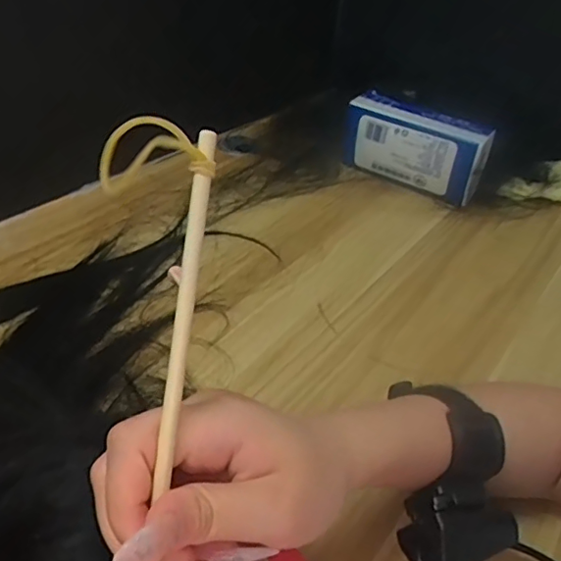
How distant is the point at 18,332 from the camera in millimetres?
465

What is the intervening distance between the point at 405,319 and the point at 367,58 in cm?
31.1

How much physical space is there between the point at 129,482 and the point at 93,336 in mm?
315

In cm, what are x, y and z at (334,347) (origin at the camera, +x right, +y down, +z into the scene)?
(4.8, 6.0, 49.7)

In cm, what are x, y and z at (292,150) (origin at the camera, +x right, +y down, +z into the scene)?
(1.8, -18.8, 80.9)

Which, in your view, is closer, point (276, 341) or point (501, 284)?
point (276, 341)

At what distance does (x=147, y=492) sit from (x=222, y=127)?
2.588 feet

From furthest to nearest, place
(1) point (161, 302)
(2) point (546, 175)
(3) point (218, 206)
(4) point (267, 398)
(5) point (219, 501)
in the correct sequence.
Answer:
1. (2) point (546, 175)
2. (3) point (218, 206)
3. (1) point (161, 302)
4. (4) point (267, 398)
5. (5) point (219, 501)

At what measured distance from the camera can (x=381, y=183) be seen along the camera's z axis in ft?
2.39

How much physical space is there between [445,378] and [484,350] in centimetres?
5.6

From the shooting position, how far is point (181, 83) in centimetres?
85.1

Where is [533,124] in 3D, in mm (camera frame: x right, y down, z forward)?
(327, -202, 724)

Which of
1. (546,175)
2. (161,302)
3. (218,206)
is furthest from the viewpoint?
(546,175)

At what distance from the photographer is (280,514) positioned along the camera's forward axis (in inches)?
8.01

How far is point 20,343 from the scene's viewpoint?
0.45 meters

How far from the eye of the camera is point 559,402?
0.37m

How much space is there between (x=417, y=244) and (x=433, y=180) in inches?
4.46

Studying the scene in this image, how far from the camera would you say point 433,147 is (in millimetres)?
670

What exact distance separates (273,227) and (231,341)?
0.19 m

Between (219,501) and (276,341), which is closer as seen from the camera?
(219,501)

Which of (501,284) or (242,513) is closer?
(242,513)

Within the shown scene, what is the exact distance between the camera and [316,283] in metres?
0.56

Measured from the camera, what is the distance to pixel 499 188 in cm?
70.9
